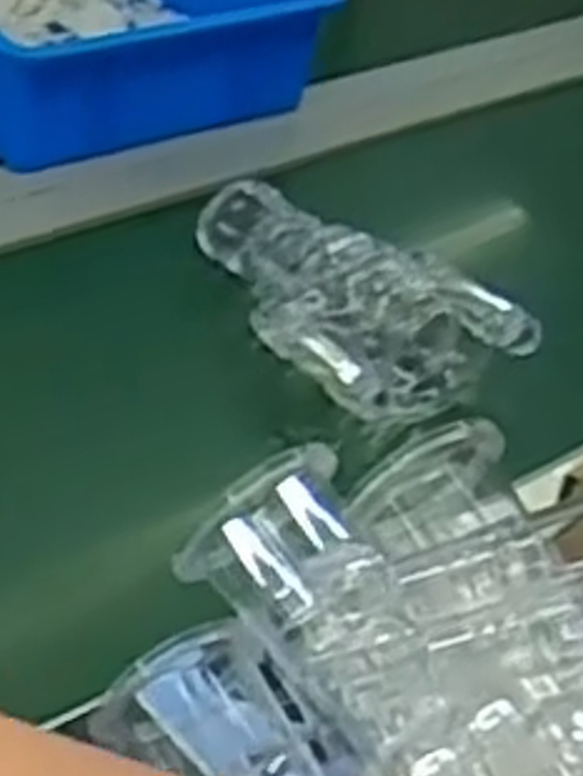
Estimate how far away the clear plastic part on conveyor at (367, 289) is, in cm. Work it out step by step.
Opposite edges: (197, 217), (479, 381)
Real span ≈ 18.4 cm
Apparent span = sqrt((479 - 197)^2 + (381 - 217)^2) = 326 px
Focal length ≈ 1410 px
Depth = focal length * real span / apparent span = 1410 * 18.4 / 326 = 79.6 cm
